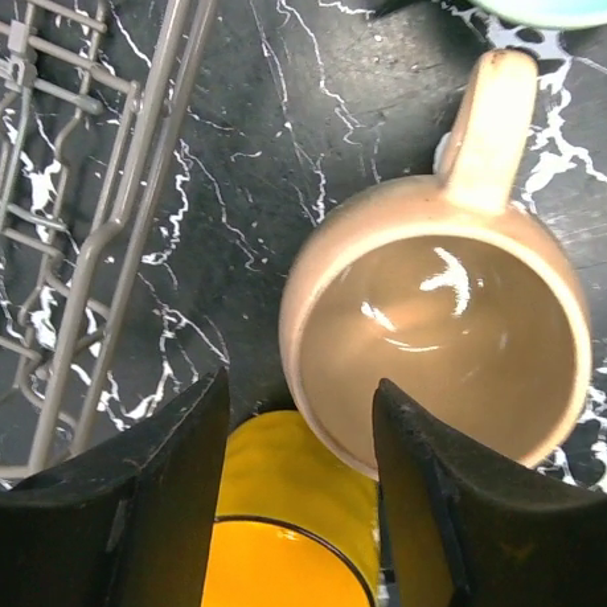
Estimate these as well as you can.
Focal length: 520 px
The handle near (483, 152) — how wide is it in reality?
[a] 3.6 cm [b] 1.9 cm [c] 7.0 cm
[b] 1.9 cm
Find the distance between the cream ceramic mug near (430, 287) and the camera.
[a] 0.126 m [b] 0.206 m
[b] 0.206 m
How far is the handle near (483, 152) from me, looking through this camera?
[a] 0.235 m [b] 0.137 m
[b] 0.137 m
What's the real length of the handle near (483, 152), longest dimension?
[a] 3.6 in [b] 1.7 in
[b] 1.7 in
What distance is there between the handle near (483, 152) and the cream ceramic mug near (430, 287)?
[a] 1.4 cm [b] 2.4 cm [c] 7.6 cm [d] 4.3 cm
[c] 7.6 cm
